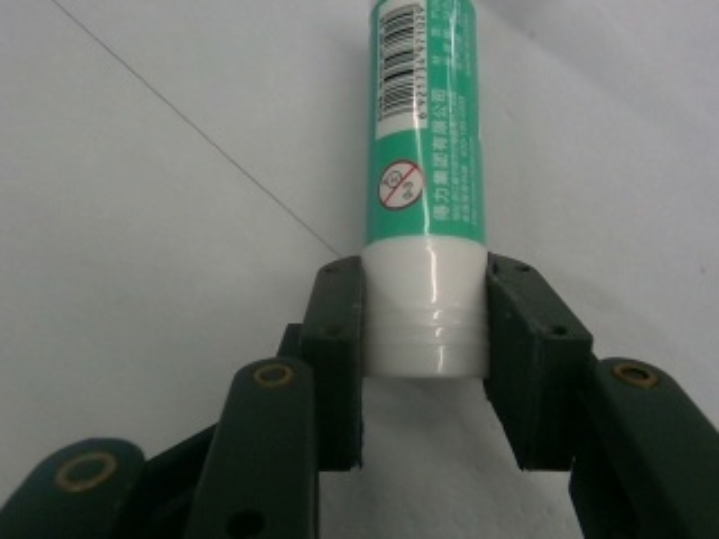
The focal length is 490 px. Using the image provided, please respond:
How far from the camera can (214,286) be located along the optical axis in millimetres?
127

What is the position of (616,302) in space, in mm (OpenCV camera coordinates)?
(65, 8, 121)

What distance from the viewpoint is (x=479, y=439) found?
0.114 metres

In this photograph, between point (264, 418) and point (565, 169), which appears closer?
point (264, 418)

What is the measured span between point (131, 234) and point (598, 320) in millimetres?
123

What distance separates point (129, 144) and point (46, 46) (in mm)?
45

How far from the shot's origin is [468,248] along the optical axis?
3.53 inches

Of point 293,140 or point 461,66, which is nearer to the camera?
point 461,66

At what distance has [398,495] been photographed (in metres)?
0.112

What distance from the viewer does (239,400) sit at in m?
0.065

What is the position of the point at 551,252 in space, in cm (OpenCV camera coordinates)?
(5.0, -0.4, 12.5)

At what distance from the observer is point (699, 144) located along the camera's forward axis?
0.131 m

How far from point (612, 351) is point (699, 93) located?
8.1cm

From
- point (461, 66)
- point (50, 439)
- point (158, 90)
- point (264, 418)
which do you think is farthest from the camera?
point (158, 90)

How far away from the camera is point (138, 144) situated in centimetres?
13.9

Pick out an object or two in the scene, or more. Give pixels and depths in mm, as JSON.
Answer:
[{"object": "white cap", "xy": [425, 311], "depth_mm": 86}]

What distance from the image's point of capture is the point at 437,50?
95mm

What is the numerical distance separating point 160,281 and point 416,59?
0.275 ft
